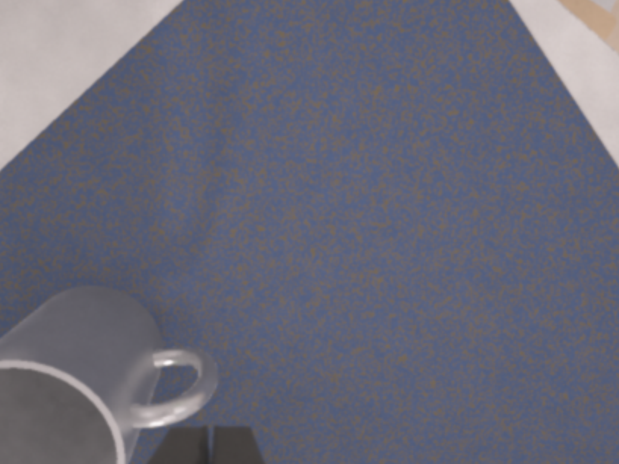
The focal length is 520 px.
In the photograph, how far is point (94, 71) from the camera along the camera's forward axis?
27.8 cm

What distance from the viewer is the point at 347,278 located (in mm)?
315

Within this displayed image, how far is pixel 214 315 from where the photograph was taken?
1.008ft

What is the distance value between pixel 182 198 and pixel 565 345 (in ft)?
0.82

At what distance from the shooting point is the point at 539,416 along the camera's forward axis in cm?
34.6

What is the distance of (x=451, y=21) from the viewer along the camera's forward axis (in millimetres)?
299

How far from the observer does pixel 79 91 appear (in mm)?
278

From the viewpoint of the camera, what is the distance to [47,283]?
29.1cm

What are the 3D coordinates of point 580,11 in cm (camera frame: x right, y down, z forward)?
(51.1, -42.0, 111.5)

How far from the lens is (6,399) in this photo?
25.6 centimetres

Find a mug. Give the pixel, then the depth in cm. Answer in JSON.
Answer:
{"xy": [41, 426], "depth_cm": 26.8}

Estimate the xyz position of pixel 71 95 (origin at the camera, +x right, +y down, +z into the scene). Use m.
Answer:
(-0.131, -0.075, 0.278)
